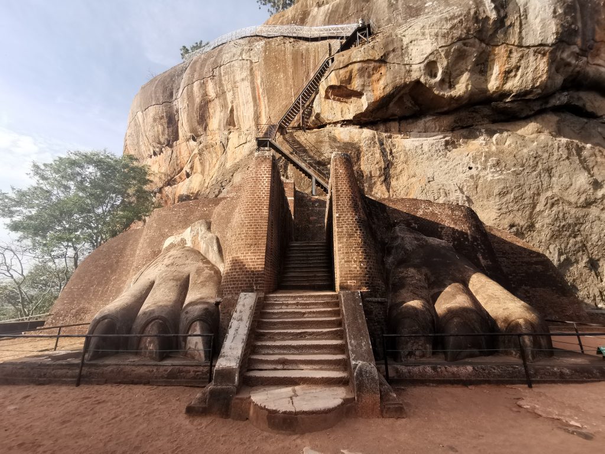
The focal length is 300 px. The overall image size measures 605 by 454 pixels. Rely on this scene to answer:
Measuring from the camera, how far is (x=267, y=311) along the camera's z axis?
6.13m

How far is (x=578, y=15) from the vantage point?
17.3 m

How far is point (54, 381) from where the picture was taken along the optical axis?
5.61m

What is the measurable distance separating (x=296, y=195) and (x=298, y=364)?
1036 cm

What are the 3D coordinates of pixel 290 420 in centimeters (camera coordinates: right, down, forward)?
(-15, 234, 365)

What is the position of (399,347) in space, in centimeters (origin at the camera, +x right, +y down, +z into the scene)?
(201, 250, 628)

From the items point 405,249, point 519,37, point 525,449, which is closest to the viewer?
point 525,449

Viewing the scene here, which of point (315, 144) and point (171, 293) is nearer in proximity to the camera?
point (171, 293)

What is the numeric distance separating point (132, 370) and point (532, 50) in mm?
23611

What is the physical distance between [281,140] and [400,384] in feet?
66.0

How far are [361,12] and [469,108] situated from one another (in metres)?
12.1

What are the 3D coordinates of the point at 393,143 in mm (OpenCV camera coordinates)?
(6246, -5680, 20656)

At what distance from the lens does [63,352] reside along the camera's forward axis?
792 cm

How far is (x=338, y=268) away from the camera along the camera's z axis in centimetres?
673

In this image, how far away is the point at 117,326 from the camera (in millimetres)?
6848

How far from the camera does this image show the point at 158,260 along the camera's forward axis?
945 cm

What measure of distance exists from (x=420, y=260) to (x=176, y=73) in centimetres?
3200

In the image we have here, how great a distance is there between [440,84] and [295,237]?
552 inches

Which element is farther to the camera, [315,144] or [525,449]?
[315,144]

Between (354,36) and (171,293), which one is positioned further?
(354,36)

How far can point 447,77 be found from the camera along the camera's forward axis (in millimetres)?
18734

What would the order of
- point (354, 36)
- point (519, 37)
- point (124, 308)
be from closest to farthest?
1. point (124, 308)
2. point (519, 37)
3. point (354, 36)

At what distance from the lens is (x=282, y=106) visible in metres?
24.5
